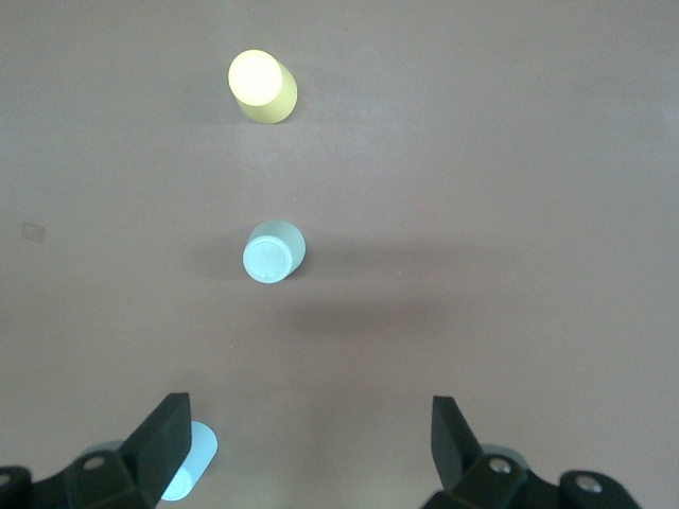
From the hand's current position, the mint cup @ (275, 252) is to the left.
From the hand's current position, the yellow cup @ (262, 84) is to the left.
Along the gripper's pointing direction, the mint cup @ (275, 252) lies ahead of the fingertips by 31 centimeters.
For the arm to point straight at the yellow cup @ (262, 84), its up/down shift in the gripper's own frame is 21 centimeters up.
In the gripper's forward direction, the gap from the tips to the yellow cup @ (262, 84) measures 30 centimeters.
